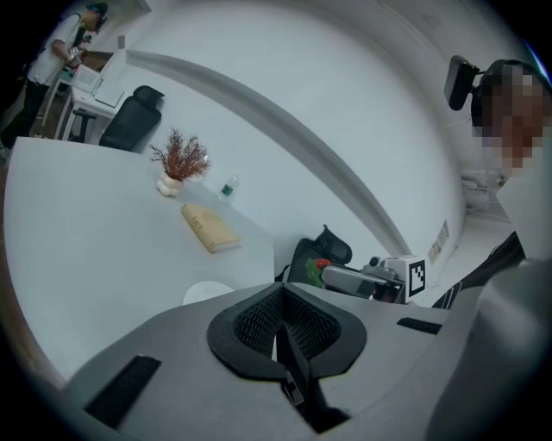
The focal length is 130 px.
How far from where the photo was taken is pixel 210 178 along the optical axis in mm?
867

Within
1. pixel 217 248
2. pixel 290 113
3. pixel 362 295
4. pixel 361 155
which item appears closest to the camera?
pixel 362 295

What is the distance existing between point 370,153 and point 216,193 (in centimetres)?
115.2

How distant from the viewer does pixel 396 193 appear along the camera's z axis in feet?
2.71

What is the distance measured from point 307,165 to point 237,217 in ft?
2.01

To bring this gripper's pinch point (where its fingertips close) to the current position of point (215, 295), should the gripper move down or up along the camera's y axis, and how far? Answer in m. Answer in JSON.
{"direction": "down", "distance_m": 0.121}

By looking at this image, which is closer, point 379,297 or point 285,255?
point 379,297

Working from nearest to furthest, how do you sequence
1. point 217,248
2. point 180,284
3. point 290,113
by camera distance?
point 180,284
point 217,248
point 290,113

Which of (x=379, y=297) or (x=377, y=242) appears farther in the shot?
(x=377, y=242)

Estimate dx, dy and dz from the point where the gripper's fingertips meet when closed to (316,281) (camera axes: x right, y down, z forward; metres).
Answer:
(0.045, 0.033, 0.062)

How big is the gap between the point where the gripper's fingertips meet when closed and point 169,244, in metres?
0.35

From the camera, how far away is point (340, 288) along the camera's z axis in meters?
0.16

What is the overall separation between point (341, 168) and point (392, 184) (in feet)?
1.46

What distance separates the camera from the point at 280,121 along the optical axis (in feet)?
2.65

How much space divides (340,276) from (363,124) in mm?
1070

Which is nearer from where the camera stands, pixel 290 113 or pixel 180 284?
pixel 180 284

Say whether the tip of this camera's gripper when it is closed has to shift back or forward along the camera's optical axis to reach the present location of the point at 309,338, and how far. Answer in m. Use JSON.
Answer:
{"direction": "back", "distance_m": 0.041}

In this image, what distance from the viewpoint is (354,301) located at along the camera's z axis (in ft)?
0.22

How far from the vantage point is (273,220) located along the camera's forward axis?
959 mm

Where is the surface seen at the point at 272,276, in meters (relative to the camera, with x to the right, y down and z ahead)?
(-0.028, 0.232, 0.508)

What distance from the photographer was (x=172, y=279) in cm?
21.9

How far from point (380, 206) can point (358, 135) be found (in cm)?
54.4

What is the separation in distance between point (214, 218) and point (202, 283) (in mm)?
295

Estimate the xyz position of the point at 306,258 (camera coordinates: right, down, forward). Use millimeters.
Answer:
(169, 236, 772)

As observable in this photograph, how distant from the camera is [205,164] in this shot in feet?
1.59

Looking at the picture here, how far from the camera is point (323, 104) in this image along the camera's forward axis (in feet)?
2.18

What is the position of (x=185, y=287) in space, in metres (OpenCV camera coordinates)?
(-0.204, 0.146, 0.229)
